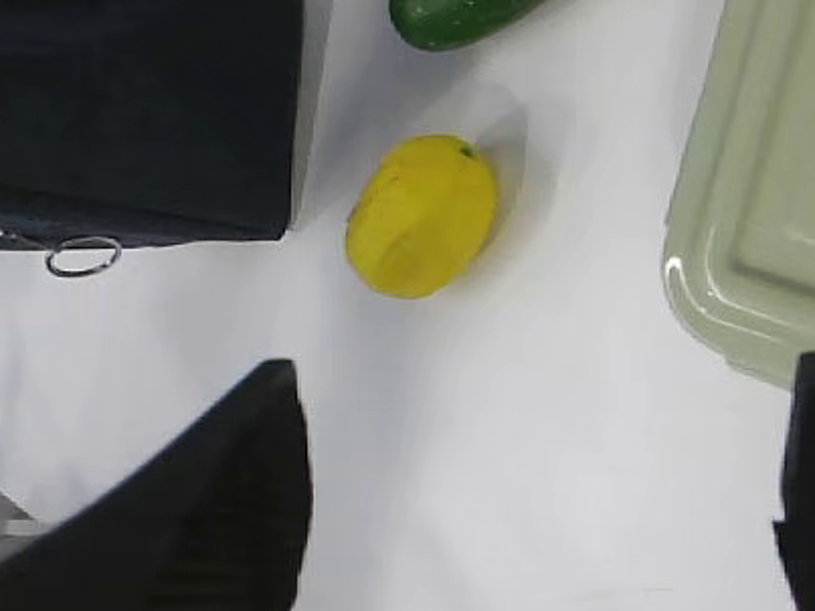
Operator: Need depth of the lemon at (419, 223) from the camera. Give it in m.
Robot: 0.357 meters
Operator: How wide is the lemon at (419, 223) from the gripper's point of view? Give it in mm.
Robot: 48 millimeters
